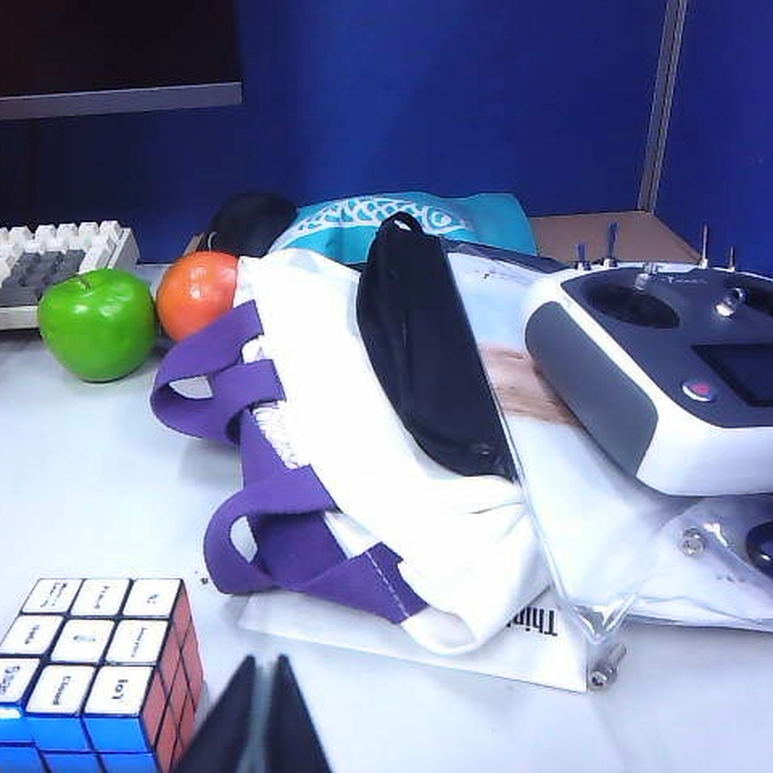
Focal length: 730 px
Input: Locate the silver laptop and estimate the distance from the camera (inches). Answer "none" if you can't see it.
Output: none
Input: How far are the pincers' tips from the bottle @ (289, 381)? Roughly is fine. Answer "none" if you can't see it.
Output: none
